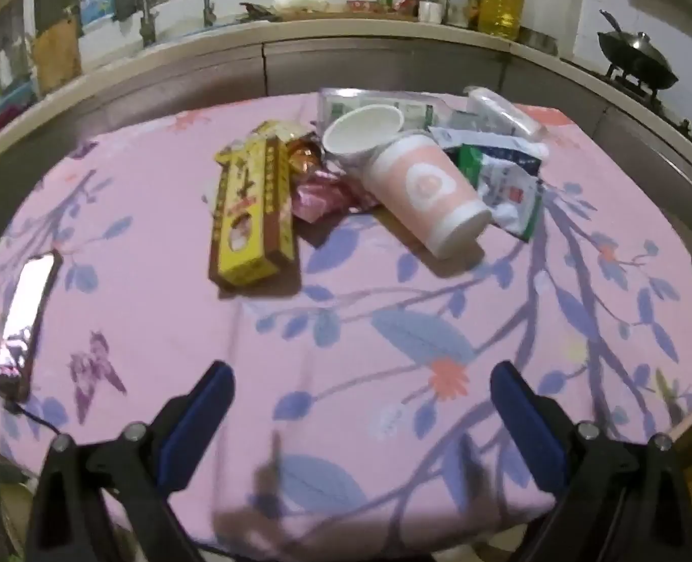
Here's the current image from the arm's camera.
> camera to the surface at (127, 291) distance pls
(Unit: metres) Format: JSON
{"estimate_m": 0.203}
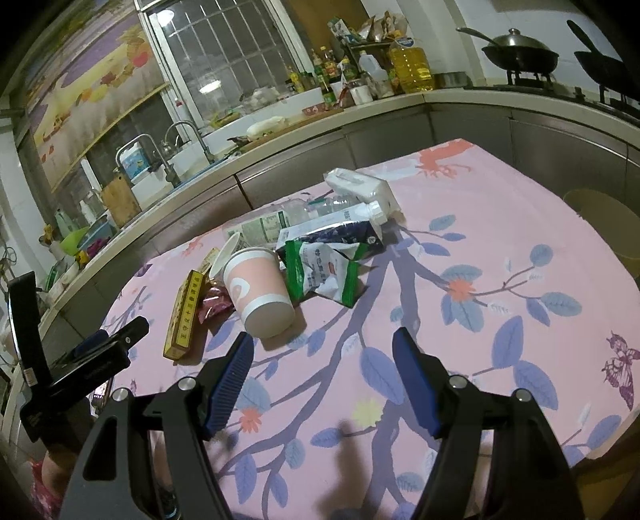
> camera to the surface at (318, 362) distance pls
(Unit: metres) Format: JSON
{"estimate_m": 0.203}
